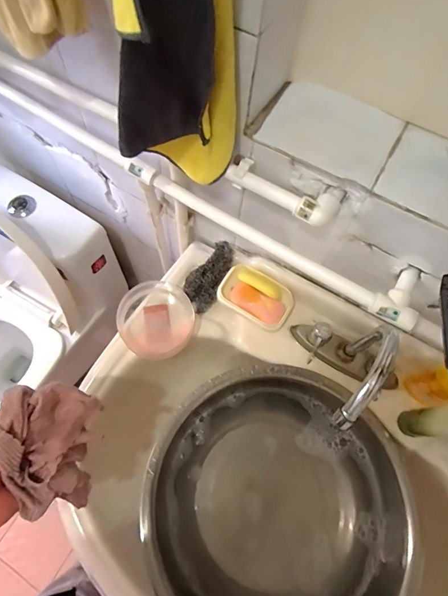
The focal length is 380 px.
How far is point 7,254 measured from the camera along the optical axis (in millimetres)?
1048

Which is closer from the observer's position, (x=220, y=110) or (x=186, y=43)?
(x=186, y=43)

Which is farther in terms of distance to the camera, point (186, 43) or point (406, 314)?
point (406, 314)

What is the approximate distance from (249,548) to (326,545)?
0.115 metres

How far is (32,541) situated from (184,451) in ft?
3.421

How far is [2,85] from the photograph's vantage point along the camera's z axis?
2.048 ft

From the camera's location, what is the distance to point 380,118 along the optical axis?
0.452 meters

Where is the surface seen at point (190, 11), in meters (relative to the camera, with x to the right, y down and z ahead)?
(-0.029, -0.245, 0.309)

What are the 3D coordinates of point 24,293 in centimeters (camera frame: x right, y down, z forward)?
(-58.5, -1.6, 108.9)

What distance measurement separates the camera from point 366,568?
22.88 inches

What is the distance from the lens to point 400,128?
453mm

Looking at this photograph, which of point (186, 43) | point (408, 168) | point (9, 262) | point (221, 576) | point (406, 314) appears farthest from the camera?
point (9, 262)

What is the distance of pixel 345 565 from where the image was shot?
1.907ft

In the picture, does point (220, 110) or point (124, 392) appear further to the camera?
point (124, 392)

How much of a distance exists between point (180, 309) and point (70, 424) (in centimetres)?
29.6

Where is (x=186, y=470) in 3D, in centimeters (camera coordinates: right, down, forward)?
(-6.0, 27.5, 62.2)

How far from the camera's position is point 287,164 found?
457 mm

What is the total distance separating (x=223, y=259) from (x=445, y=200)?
33.4cm

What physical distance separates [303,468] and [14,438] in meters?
0.445

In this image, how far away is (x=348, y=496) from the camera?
62.1cm

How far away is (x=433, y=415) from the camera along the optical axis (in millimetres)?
532

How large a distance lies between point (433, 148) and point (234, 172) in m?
0.237

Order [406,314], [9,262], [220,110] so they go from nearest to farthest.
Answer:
1. [220,110]
2. [406,314]
3. [9,262]
